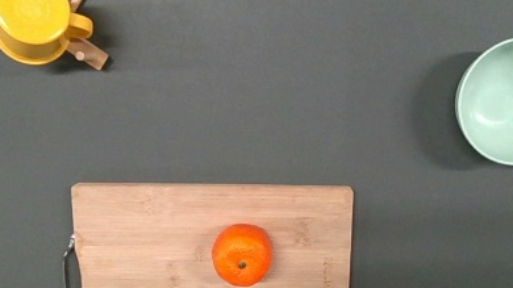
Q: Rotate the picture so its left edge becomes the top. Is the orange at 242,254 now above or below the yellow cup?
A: below
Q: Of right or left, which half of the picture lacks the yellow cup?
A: right
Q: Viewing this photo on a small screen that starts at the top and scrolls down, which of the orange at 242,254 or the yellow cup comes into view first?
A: the yellow cup
